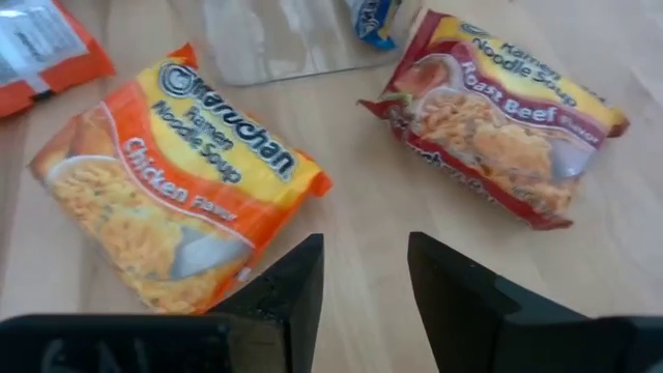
Q: With the camera turning leftward, would whatever is at the centre of the current view leave the shot earlier or later than the red roast beef packet at (497, 114)?
A: Later.
Q: In standard image coordinates, is the x value of the red roast beef packet at (497, 114) less than half the image width?
A: No.
Q: Seen from the wrist camera, if the arm fetches the orange chicken packet at (176, 176) and brings it back to the gripper's starting point, is the trip back a move to the left?
A: No.
Q: If the image were flipped top to bottom before planning, on which side, left or right, would the orange chicken packet at (176, 176) appear?
A: Left.
Q: If you crop this photo a little at a time from the top edge, which of the red roast beef packet at (497, 114) or the orange chicken packet at (176, 176) gets cut off first?
A: The red roast beef packet.
